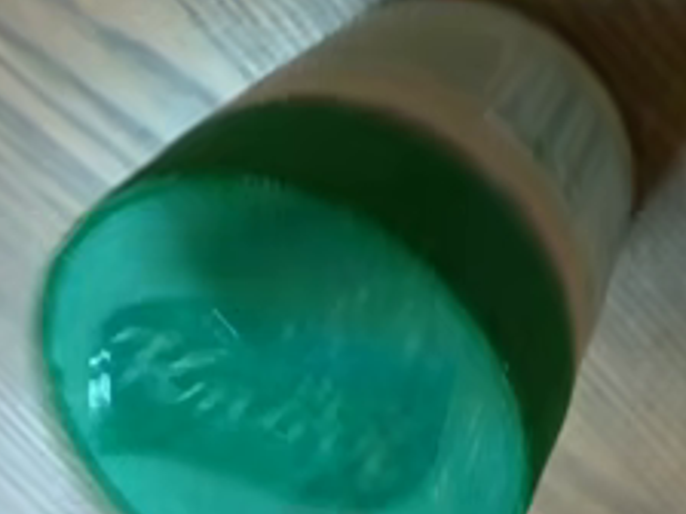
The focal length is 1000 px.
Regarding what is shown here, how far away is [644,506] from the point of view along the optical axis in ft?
0.70

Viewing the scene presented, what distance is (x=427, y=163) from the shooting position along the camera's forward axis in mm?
118

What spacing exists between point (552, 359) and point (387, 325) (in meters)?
0.02

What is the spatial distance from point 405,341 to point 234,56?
10.7 centimetres

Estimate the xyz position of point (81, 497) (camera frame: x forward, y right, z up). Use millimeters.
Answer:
(287, -71, -65)

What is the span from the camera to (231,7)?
19.7 cm

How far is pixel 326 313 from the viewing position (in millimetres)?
113

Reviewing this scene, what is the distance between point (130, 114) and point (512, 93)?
0.11 m

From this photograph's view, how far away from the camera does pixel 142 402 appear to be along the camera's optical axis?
128mm

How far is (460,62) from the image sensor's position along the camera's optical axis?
141 millimetres

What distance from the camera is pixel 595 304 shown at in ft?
0.47

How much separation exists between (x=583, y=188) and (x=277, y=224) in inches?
2.14

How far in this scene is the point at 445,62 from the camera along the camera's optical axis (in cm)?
14.0

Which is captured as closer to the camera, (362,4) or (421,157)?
(421,157)

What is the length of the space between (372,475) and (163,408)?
0.090 feet

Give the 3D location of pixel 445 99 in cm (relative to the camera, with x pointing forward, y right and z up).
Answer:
(13.0, 1.4, 2.1)

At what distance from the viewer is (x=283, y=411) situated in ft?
0.40

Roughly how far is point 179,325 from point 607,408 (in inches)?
4.51

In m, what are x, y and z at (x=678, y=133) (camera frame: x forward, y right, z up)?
(0.172, 0.060, 0.022)

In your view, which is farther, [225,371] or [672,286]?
[672,286]
